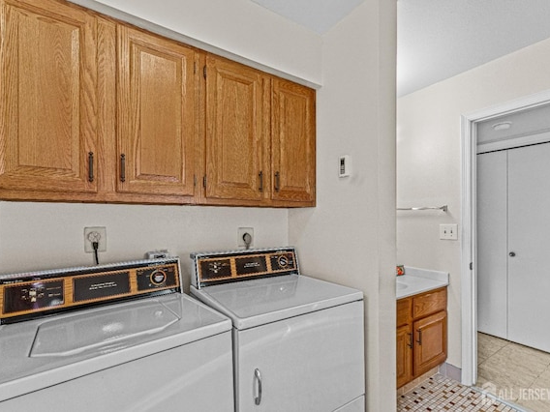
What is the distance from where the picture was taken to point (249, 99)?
1562mm

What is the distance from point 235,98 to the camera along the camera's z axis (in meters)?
1.51

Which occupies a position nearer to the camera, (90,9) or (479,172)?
(90,9)

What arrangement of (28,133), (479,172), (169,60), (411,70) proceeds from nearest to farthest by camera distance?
(28,133)
(169,60)
(411,70)
(479,172)

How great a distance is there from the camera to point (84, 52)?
3.72 feet

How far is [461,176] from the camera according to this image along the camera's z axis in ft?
7.59

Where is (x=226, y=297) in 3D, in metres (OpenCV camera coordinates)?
(-0.22, 0.41, 1.34)

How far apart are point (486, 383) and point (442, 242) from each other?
1.09 m

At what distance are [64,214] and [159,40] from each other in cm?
89

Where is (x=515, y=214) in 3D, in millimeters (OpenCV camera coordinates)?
(2364, 81, 2927)

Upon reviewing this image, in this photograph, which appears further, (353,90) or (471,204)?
(471,204)

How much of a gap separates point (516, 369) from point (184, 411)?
2.82 m

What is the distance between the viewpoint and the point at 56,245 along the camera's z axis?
1.31m

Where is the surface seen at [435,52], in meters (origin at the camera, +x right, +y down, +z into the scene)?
(1.11, -1.06, 2.06)

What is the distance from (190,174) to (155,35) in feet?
2.04

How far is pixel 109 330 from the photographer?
969 mm

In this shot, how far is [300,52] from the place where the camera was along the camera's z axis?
66.7 inches

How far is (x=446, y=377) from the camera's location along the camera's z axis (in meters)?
2.37

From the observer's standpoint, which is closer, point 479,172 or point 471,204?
point 471,204

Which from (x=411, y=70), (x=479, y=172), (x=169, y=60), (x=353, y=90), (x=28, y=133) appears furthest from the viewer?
(x=479, y=172)

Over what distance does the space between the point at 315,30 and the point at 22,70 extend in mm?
1443

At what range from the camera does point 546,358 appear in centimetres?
262

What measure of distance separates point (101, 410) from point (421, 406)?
206cm
